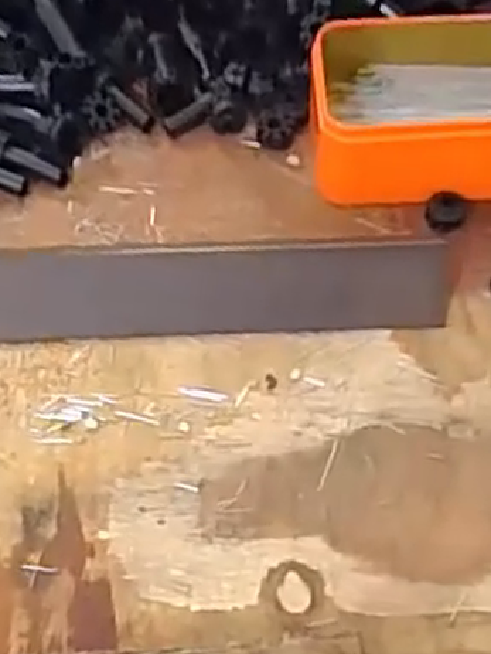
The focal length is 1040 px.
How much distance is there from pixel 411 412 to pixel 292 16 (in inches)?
8.77

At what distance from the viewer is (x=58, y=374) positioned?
0.48 meters

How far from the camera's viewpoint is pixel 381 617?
1.325 ft

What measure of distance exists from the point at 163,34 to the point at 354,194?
0.454ft

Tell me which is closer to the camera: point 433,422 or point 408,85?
point 433,422

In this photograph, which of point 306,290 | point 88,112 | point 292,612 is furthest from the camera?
point 88,112

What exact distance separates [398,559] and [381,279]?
0.453ft

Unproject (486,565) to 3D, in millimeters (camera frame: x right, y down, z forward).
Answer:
(99, 98, 417)

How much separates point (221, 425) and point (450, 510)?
107mm

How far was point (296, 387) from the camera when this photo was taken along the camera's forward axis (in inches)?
18.47

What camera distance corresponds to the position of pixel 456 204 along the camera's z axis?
51.7 cm

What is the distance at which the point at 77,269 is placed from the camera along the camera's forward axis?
493 mm

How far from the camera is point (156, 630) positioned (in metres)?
0.41

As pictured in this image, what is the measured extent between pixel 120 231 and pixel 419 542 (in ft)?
0.69

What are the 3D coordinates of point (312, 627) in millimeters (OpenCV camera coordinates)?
(27, 120, 403)

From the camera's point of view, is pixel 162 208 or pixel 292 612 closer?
pixel 292 612

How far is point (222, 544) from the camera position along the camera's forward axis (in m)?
0.42

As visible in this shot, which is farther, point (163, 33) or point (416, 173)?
point (163, 33)

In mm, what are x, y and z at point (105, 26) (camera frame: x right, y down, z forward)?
(-72, -153, 574)

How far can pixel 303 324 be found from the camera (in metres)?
0.50

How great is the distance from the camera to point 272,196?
534mm

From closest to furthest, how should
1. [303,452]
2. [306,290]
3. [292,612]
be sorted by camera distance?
[292,612] → [303,452] → [306,290]

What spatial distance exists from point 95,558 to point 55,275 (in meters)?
0.14
